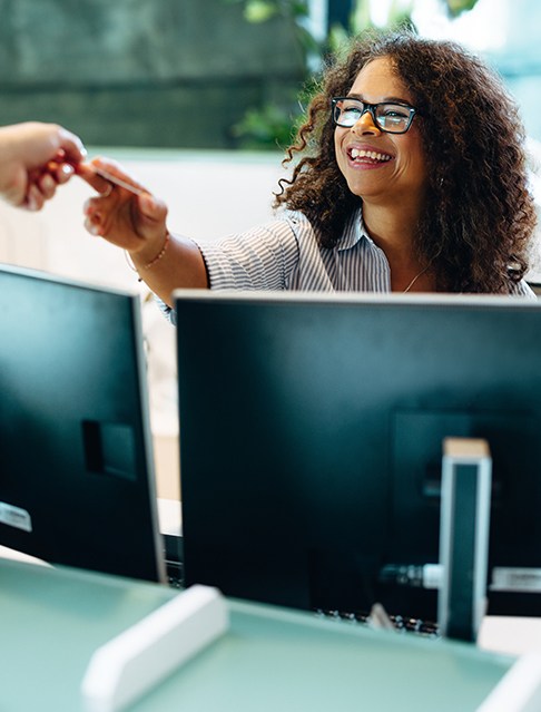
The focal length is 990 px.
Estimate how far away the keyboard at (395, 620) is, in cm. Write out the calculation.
Edges: (316, 610), (437, 630)
True size ≈ 15.2 cm
Size in pixels = √((437 - 316)² + (630 - 610)²) = 123 px
Depth = focal length × true size / size in pixels = 990 × 15.2 / 123 = 122.3 cm
